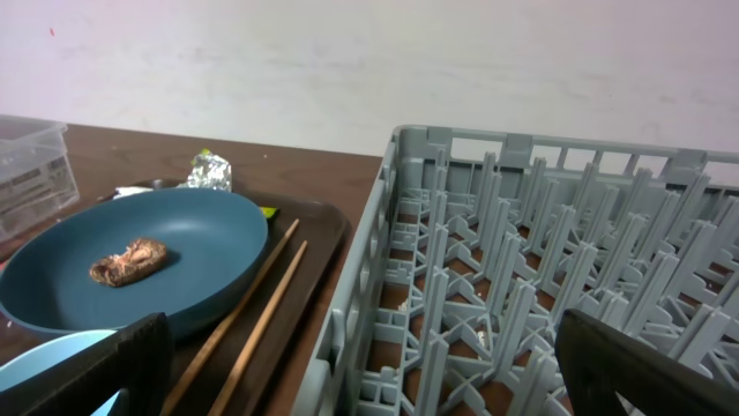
For point (531, 262) and point (222, 392), whose distance to the camera is larger? Reply in plain English.

My answer is point (531, 262).

How far away from the viewer does point (68, 276) sit? Reply in plain English.

I'd say 32.9 centimetres.

Where along the depth axis is point (577, 16), counting from the camera? Reply in plain English.

It's roughly 47.9 centimetres from the lens.

How far into the scene is point (248, 347), counting from the camera? Reply in plain English.

Approximately 28.3 centimetres.

What's farther from the viewpoint: point (452, 120) or point (458, 388)? Reply in plain English.

Point (452, 120) is further.

Point (577, 16) to point (458, 388), how far? Reply in plain English.

Close to 48.3 centimetres.

